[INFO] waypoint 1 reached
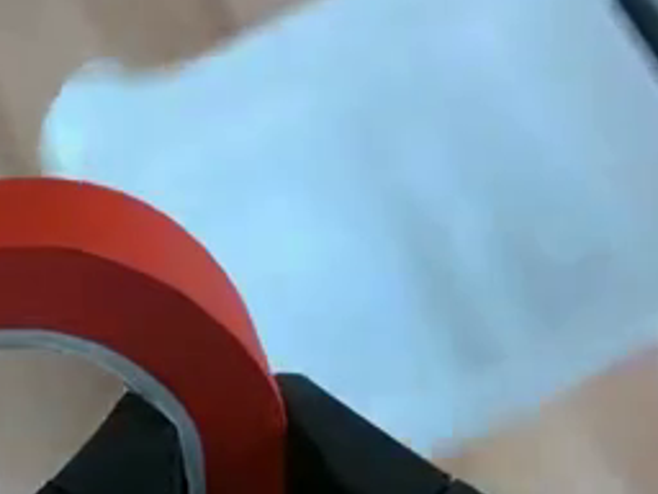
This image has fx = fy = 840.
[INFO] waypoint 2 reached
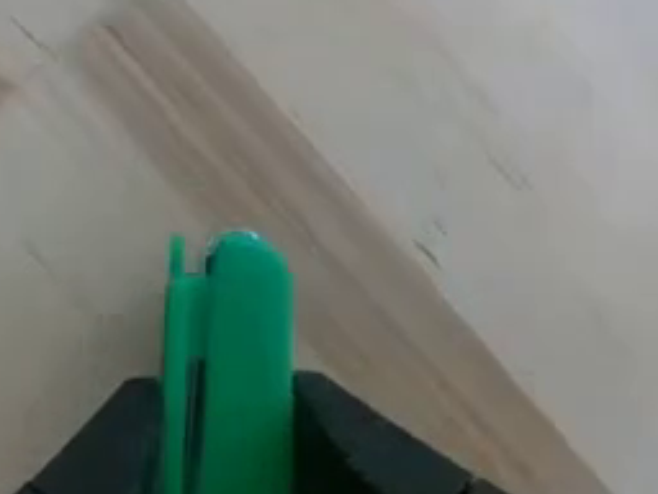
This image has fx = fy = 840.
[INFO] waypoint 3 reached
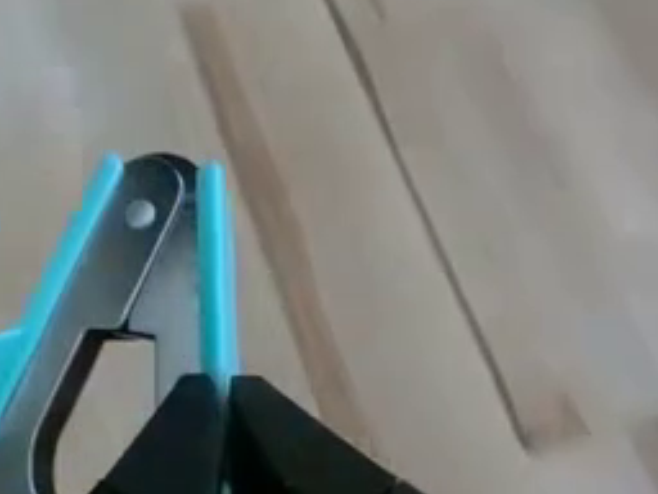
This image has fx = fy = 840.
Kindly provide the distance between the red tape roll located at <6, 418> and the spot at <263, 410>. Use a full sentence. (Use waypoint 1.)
Measured point to point, the red tape roll located at <6, 418> and the spot at <263, 410> are 216 millimetres apart.
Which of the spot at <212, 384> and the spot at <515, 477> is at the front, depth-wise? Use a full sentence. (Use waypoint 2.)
Of the two, the spot at <212, 384> and the spot at <515, 477>, the one nearest the camera is the spot at <212, 384>.
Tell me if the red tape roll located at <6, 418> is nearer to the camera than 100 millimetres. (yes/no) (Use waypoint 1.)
no
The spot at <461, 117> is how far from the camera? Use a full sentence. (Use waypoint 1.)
From the look of it, the spot at <461, 117> is 323 millimetres from the camera.
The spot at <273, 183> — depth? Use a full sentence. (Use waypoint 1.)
The distance from the camera to the spot at <273, 183> is 307 millimetres.
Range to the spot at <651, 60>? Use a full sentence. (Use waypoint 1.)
The z-distance from the camera to the spot at <651, 60> is 293 millimetres.
